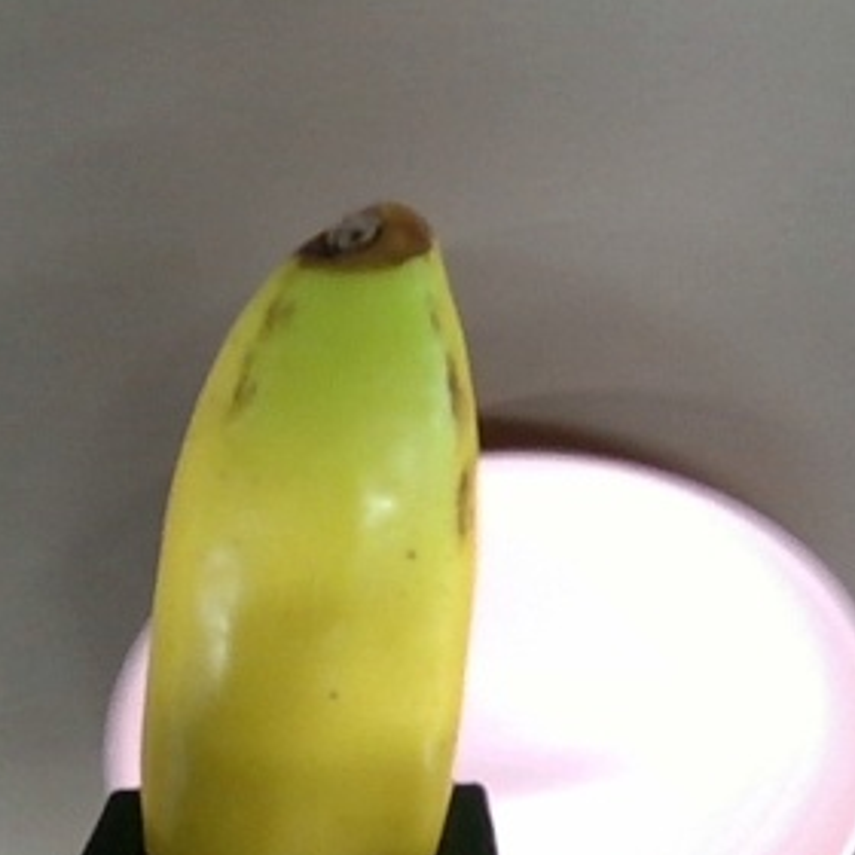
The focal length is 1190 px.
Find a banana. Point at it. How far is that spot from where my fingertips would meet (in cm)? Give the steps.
Where the fingertips would meet: pixel (296, 847), depth ≈ 16.4 cm
Banana: pixel (316, 572), depth ≈ 12.2 cm
Forward = object depth - fingertip depth = 12.2 - 16.4 = -4.2 cm
Right of the fingertips ≈ 0.5 cm
Down from the fingertips ≈ -4.4 cm
Distance = sqrt(forward^2 + right^2 + down^2) = sqrt((-4.2)^2 + 0.5^2 + (-4.4)^2) = 6.1 cm
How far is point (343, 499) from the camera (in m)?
0.122
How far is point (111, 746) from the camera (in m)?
0.326
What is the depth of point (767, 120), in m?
0.251
